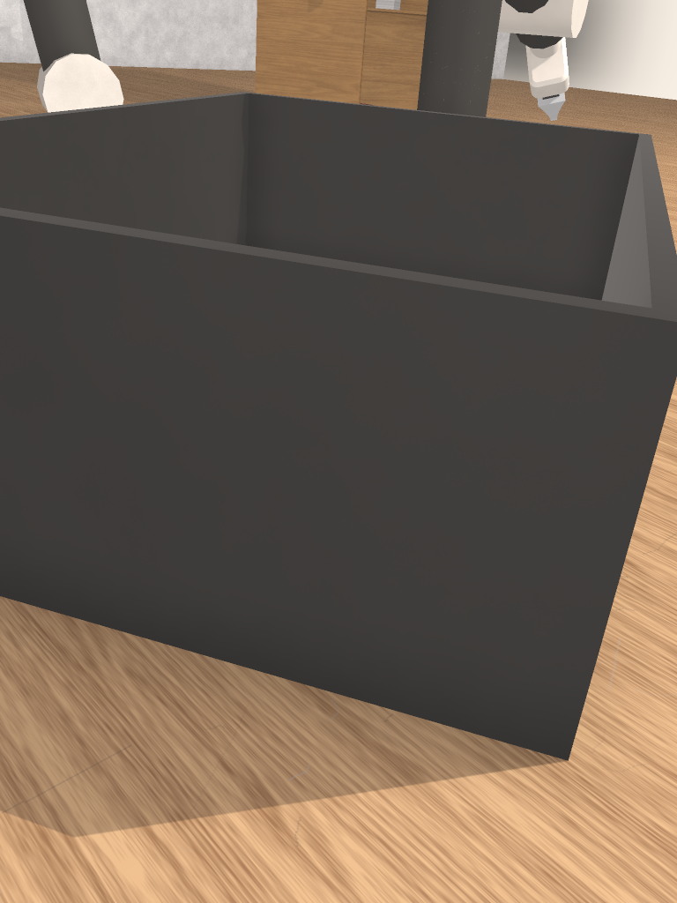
What's the camera's distance to point column 516, row 431?
(A) 256 mm
(B) 429 mm
A
Which is closer to where the photo was taken from, point column 57, row 197 or point column 369, row 18?
(A) point column 57, row 197
(B) point column 369, row 18
A
How far into the scene is point column 598, row 140, counting from the camera?
(A) 745 mm
(B) 461 mm
A
Looking at this photo, what's the depth of point column 576, row 383?
(A) 244 mm
(B) 114 mm
(C) 520 mm
(D) 1108 mm
A
Of the two, point column 603, row 676 and point column 262, row 198, which one is farther back?
(A) point column 262, row 198
(B) point column 603, row 676
A
